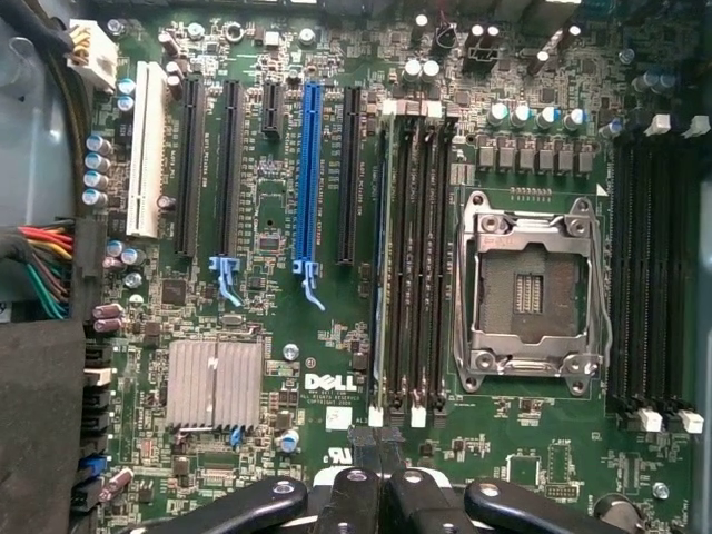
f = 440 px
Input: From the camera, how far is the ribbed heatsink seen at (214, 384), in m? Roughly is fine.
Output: 0.22 m.
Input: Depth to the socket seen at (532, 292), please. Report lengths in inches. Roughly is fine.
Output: 9 in.
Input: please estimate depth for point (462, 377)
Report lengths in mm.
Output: 225 mm.
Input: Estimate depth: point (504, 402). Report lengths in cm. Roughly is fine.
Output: 23 cm.
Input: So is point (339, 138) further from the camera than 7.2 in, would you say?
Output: Yes.
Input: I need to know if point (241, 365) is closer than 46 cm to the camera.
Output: Yes.
